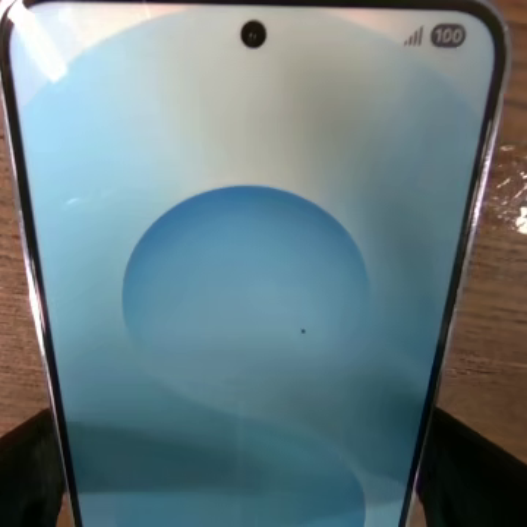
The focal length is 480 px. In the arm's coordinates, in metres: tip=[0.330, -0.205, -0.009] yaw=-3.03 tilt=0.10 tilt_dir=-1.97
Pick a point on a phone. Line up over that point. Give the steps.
Phone: pixel (251, 141)
Spot straight below the gripper: (242, 433)
Offset right in the picture ≈ 0.000 m
Offset up in the picture ≈ 0.058 m
Picture right, in the arm's axes = (cos(yaw), sin(yaw)) = (cos(-3.03), sin(-3.03)) = (-0.994, -0.111)
Picture up, in the arm's axes = (-sin(yaw), cos(yaw)) = (0.111, -0.994)
Move = offset right * picture right + offset up * picture up = 0.000 * (-0.994, -0.111) + 0.058 * (0.111, -0.994) = (0.006, -0.058) m
Goal = tip + move = (0.330, -0.205) + (0.006, -0.058) = (0.336, -0.263) m
Length of the move = sqrt(0.006^2 + (-0.058)^2) = 0.058 m
Lined up to begin with (within 0.02 m)? 0.058 >= 0.02, so no
